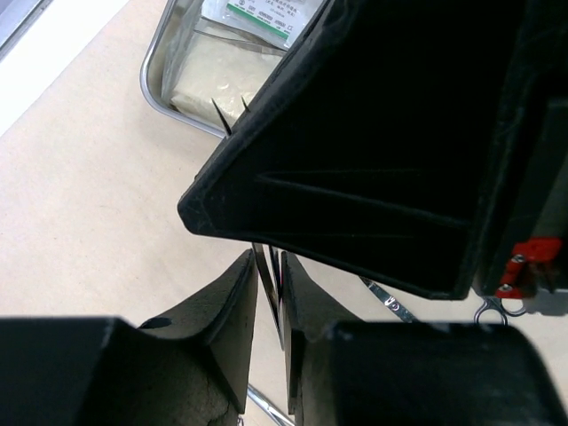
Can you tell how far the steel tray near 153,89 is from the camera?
28.1 cm.

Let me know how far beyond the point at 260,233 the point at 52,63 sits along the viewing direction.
22.2 cm.

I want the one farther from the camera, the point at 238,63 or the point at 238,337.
The point at 238,63.

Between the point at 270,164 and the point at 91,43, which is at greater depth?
The point at 91,43.

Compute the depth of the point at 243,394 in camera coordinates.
10.6 cm.

